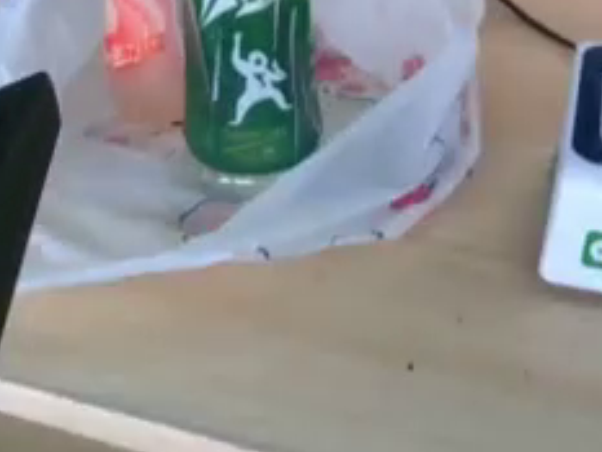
- the spot at pixel x=505, y=404 vs the spot at pixel x=373, y=19 nearer: The spot at pixel x=505, y=404.
- the spot at pixel x=419, y=58 vs the spot at pixel x=47, y=404 farther: The spot at pixel x=419, y=58.
- depth to the spot at pixel x=523, y=130: 48.1 cm.
- the spot at pixel x=189, y=135 distance to camera: 42.2 cm.
